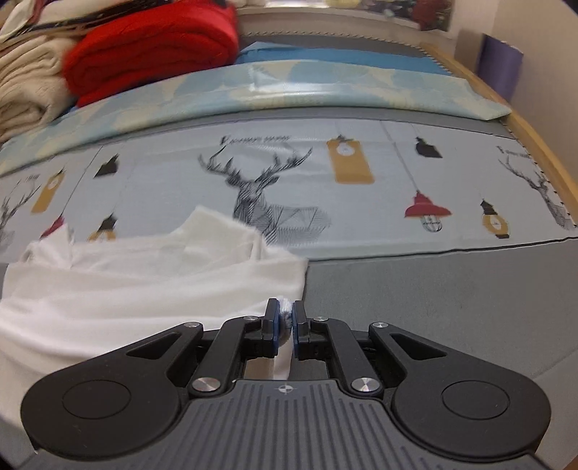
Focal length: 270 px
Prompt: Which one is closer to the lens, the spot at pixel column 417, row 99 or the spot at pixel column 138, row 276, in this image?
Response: the spot at pixel column 138, row 276

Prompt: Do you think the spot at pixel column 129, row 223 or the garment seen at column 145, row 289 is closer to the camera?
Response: the garment seen at column 145, row 289

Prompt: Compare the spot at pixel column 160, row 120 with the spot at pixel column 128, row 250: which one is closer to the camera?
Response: the spot at pixel column 128, row 250

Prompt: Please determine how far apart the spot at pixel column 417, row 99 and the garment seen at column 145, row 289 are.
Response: 68.4 cm

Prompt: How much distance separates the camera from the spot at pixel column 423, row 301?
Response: 27.1 cm

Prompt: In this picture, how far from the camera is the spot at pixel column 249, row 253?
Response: 30.1 cm

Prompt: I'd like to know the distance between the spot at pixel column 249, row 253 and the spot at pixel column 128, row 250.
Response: 16.7 cm

